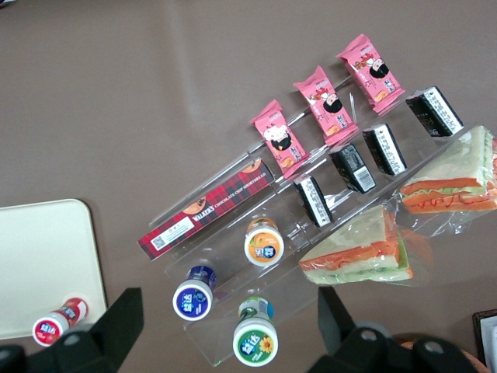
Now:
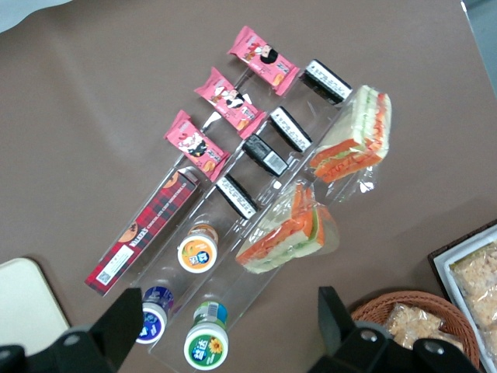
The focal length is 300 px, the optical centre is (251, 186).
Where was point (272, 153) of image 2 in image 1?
[364, 168]
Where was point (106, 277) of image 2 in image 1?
[160, 243]
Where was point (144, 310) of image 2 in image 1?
[194, 287]
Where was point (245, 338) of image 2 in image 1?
hidden
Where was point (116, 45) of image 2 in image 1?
[225, 19]
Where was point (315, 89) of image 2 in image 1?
[422, 116]
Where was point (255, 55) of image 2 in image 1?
[366, 66]
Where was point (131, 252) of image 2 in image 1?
[192, 225]
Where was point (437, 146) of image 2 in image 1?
out of view
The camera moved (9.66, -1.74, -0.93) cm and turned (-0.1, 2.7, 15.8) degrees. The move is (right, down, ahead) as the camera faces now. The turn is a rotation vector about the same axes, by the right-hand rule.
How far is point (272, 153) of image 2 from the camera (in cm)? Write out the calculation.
Same point in image 1: (364, 168)
Lens distortion: small
With the camera's turn undone = (364, 168) rotated by (0.1, -2.7, -15.8) degrees = (339, 140)
Disparity in x = 339 - 272 = 67 px
Pixels from centre = 339 - 251 = 88 px
Depth = (focal length × move right - pixels from centre × move ahead) / disparity = (300 × 9.66 - 88 × (-0.93)) / 67 = (2898 - (-81.84)) / 67 = 2979.84 / 67 = 44.5 cm
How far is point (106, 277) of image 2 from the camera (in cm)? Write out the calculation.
Same point in image 1: (160, 243)
Lens distortion: small
With the camera's turn undone = (160, 243) rotated by (0.1, -2.7, -15.8) degrees = (164, 268)
Disparity in x = 164 - 106 = 58 px
Pixels from centre = 164 - 251 = -87 px
Depth = (focal length × move right - pixels from centre × move ahead) / disparity = (300 × 9.66 - (-87) × (-0.93)) / 58 = (2898 - 80.91) / 58 = 2817.09 / 58 = 48.6 cm
